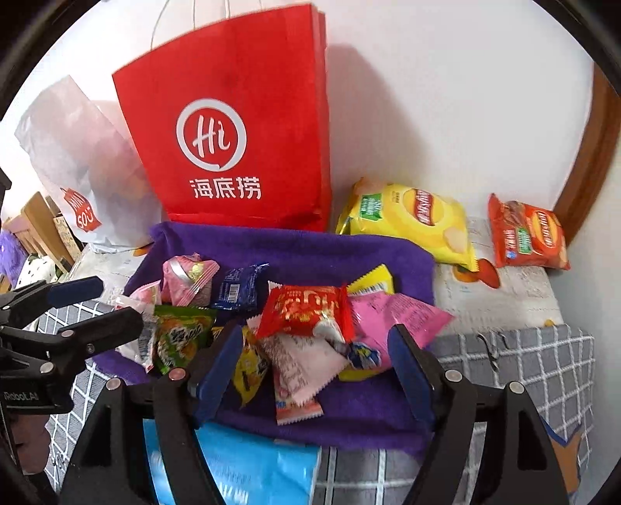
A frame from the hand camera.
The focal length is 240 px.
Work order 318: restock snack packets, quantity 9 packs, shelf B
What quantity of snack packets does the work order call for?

The work order calls for 9 packs.

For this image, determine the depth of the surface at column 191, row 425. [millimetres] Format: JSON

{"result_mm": 54}

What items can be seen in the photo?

Paper bag, plastic bag, snack packets, purple cloth, checked cloth, gripper

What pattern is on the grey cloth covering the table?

White grid lines

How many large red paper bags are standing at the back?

There is one large red paper bag.

